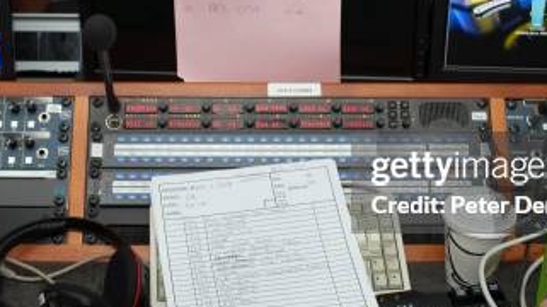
the headphones at [69, 295] observed depth - 1.52 metres
the computer keyboard at [367, 237] observed depth - 1.59 metres
the microphone at [101, 46] observed depth - 1.62 metres
point [351, 26] observed depth - 1.74 metres
point [367, 94] observed depth - 1.70 metres
point [227, 210] observed depth - 1.58 metres
camera depth of point [418, 48] - 1.75 metres
